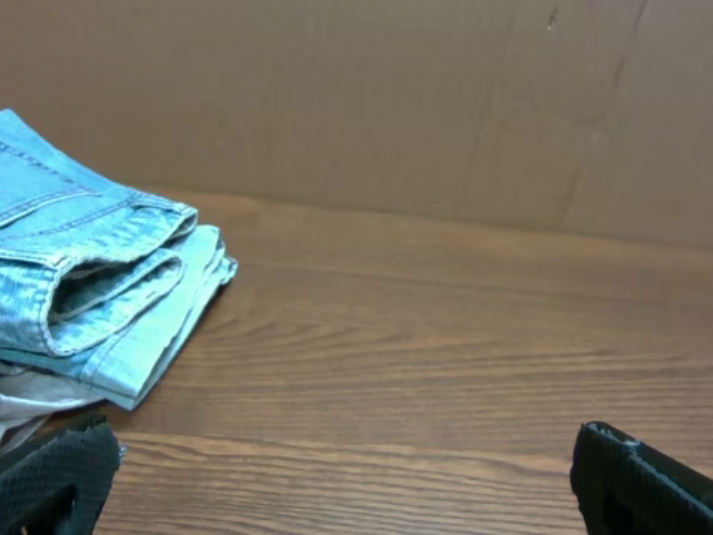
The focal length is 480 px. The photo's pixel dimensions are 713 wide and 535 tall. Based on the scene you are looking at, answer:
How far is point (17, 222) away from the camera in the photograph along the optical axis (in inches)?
13.21

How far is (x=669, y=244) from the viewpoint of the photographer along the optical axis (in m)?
0.68

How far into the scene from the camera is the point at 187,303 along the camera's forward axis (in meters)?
0.35

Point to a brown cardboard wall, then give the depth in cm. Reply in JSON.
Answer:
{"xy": [465, 103], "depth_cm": 57.2}

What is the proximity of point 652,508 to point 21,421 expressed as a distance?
11.40 inches

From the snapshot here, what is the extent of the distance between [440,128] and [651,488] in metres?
0.55

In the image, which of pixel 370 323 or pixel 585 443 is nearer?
pixel 585 443

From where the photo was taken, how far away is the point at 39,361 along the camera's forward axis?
253mm

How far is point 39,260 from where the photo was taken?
0.817ft

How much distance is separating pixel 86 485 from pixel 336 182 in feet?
1.80

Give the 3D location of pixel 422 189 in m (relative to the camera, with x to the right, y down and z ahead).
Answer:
(0.085, -0.100, 0.624)

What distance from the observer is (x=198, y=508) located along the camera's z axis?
250 mm

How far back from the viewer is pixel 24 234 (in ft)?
1.05

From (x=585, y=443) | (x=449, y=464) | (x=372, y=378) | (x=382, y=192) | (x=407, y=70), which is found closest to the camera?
(x=585, y=443)

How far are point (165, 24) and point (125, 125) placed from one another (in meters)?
0.13

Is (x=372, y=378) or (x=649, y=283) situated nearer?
(x=372, y=378)

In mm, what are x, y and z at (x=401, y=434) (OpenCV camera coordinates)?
(29, 109, 315)

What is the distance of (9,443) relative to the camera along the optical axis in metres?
0.26
